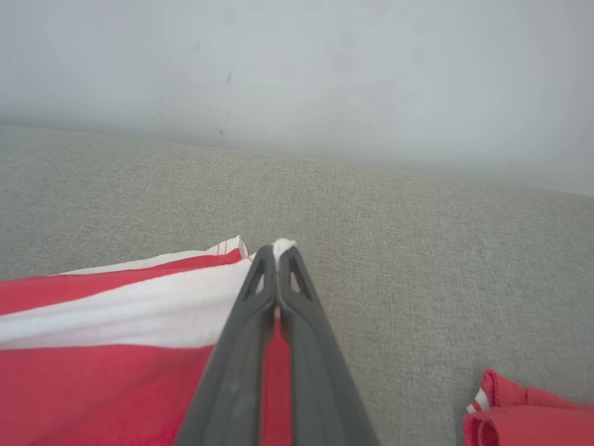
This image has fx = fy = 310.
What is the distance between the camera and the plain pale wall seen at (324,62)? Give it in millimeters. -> I'd estimate 364 millimeters.
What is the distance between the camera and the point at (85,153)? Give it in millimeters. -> I'd estimate 316 millimeters.
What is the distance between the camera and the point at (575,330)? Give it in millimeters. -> I'd estimate 213 millimeters.
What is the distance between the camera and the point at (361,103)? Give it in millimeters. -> I'd estimate 397 millimeters.
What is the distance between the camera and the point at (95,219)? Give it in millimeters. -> I'd estimate 257 millimeters.
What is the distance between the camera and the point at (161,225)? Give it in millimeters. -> I'd estimate 255 millimeters.
